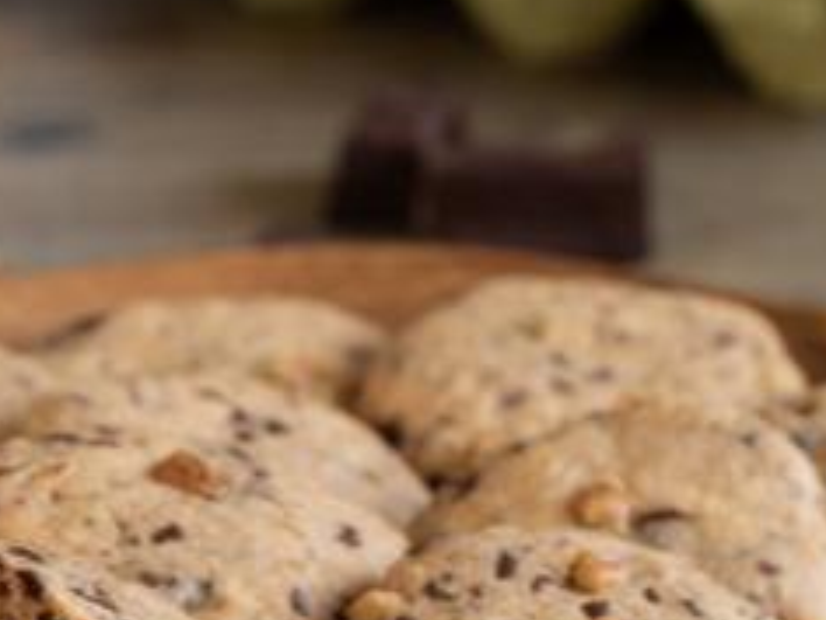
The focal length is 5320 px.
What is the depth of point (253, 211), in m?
0.769
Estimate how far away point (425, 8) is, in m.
0.846
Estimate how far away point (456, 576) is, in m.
0.580
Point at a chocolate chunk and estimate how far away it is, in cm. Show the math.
Pixel: (544, 197)
Edges: (421, 194), (645, 204)
Apparent size = sqrt((645 - 421)^2 + (204 - 194)^2) = 224 px
Actual size ≈ 3.1 cm
Distance from the camera = focal length * actual size / apparent size = 5320 * 3.1 / 224 = 73.6 cm
